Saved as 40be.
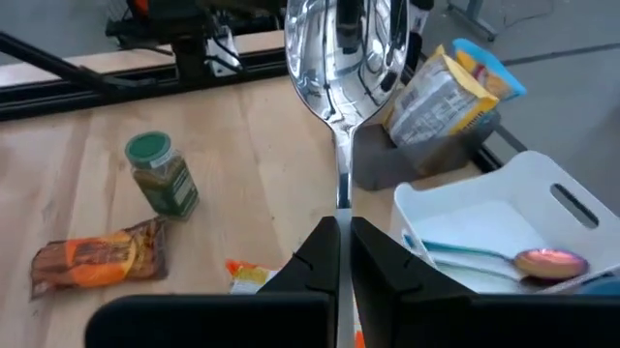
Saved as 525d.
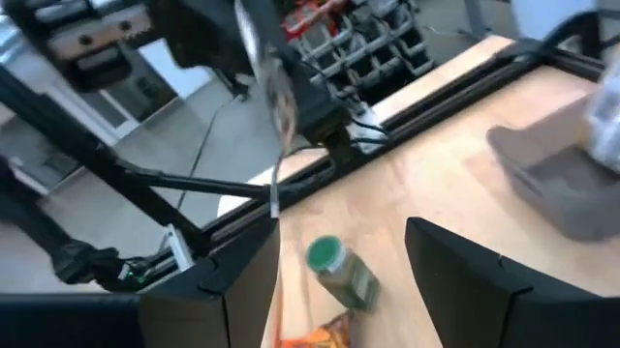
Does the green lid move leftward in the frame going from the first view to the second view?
no
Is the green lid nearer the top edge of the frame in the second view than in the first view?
no
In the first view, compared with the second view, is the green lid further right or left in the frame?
left
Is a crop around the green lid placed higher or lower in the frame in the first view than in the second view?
higher
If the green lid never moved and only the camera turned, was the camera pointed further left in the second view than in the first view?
yes
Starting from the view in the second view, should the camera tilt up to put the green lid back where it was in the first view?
no
